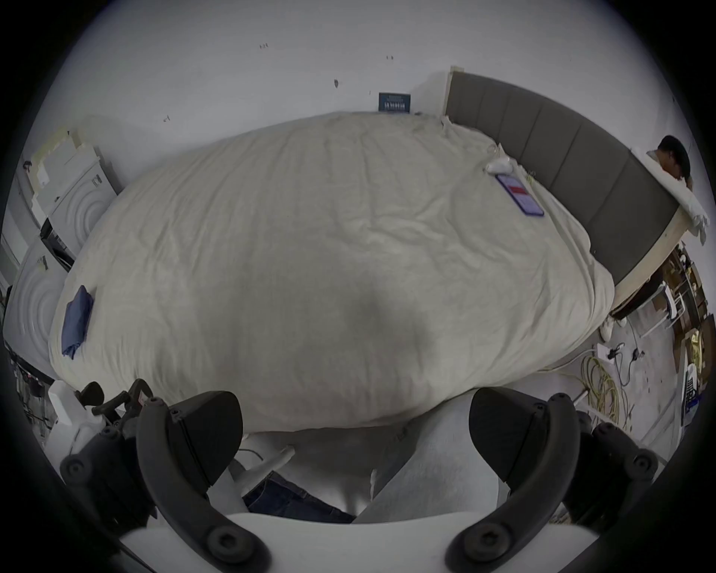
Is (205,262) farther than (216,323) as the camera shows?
Yes

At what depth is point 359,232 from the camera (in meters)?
0.343

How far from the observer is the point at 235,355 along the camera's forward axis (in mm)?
234

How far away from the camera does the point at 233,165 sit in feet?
1.697

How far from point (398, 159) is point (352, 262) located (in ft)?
1.203

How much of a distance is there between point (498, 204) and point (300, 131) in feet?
2.409

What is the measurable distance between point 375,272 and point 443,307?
4.24 inches

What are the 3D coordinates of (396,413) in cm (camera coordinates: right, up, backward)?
(4.8, -15.8, -23.1)

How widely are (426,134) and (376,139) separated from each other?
0.677 feet

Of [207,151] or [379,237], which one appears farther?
[207,151]

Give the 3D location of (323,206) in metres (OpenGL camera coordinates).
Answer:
(-0.066, 0.152, -0.379)

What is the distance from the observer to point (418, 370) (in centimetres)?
23.5

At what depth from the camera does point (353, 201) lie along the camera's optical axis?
0.388m

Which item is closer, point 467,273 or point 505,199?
point 467,273

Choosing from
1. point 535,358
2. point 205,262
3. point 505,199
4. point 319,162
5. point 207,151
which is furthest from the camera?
point 207,151

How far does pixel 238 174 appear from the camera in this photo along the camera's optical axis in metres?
0.474

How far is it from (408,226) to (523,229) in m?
0.271

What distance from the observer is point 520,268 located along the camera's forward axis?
0.305 meters

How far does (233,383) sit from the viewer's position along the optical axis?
0.216 meters

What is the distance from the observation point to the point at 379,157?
492 millimetres

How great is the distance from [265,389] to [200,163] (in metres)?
0.869

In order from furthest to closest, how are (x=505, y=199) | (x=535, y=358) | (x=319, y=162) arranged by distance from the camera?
(x=319, y=162), (x=505, y=199), (x=535, y=358)

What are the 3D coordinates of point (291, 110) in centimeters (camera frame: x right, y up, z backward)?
(-34.6, 91.7, -81.6)
